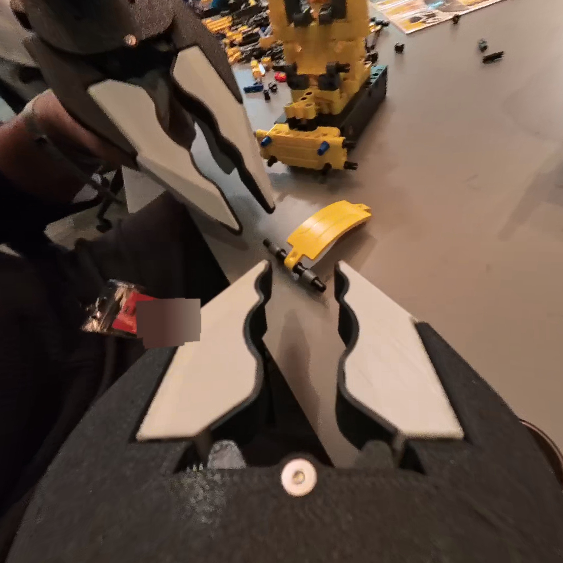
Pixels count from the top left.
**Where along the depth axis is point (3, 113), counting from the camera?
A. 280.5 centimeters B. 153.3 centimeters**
A

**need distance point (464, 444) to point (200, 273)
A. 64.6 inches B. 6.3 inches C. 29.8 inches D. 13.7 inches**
D

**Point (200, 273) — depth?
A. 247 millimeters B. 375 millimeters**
B

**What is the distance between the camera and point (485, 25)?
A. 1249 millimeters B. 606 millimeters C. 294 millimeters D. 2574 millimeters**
C

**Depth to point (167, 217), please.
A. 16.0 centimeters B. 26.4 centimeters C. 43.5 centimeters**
C

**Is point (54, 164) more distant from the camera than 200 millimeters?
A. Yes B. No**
A

